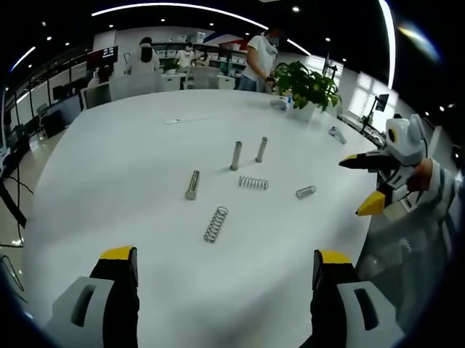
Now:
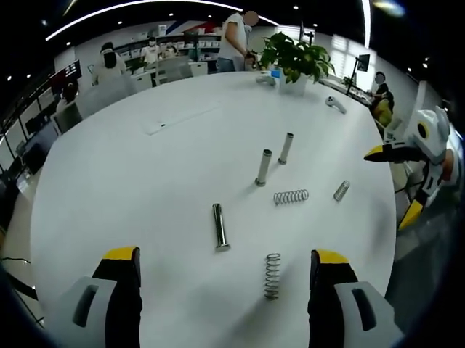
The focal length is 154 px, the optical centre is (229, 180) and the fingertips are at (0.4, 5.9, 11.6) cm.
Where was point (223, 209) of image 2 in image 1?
[200, 174]
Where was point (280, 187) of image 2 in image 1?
[248, 175]
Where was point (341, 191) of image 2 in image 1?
[305, 192]
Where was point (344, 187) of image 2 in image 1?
[310, 190]
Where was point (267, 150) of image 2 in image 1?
[239, 142]
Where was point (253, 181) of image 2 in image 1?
[228, 166]
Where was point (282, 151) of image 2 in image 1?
[258, 152]
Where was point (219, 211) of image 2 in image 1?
[196, 175]
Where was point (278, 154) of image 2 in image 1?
[255, 154]
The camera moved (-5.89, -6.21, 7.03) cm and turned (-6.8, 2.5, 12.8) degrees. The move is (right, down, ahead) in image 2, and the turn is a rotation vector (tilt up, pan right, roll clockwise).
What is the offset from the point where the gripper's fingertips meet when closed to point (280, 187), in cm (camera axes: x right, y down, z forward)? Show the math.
Match in image 1: (248, 175)
Lens distortion: small
With the camera's turn undone = (248, 175) rotated by (6.8, -2.5, -12.8) degrees = (238, 153)
Disparity in x = 238 - 280 = -42 px
Pixels from centre = 238 - 229 = 9 px
Depth = (focal length * move right - pixels from centre * move ahead) / disparity = (154 * (-5.89) - 9 * 7.03) / (-42) = (-907.06 - 63.27) / (-42) = -970.33 / (-42) = 23.1 cm
Right of the camera ~ 8.1 cm
Down from the camera ~ 1.1 cm
From the fingertips = (right, down, depth) - fingertips = (8.1, 1.1, 23.1) - (0.4, 5.9, 11.6) = (7.7, -4.8, 11.5) cm
Between the fingers? no
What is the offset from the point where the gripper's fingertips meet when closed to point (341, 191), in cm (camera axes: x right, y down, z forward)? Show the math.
Match in image 1: (305, 192)
Lens distortion: too large to triangulate
Estimated depth ~ 20.9 cm
Right of the camera ~ 19.1 cm
Down from the camera ~ 1.9 cm
From the fingertips = (right, down, depth) - fingertips = (19.1, 1.9, 20.9) - (0.4, 5.9, 11.6) = (18.7, -4.0, 9.3) cm
Between the fingers? no
